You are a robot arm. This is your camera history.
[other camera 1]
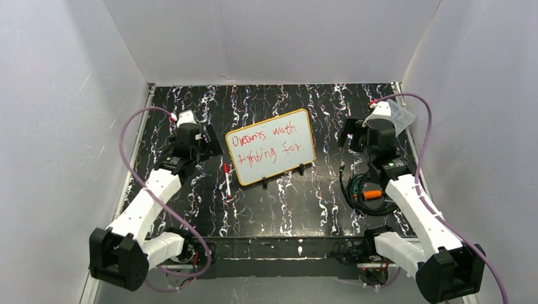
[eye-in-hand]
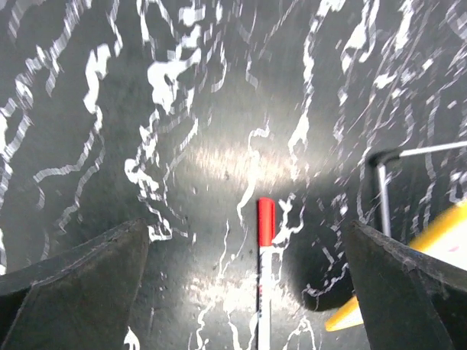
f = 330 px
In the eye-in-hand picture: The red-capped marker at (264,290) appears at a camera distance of two hundred ninety-one millimetres.
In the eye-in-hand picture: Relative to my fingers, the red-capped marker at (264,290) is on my right.
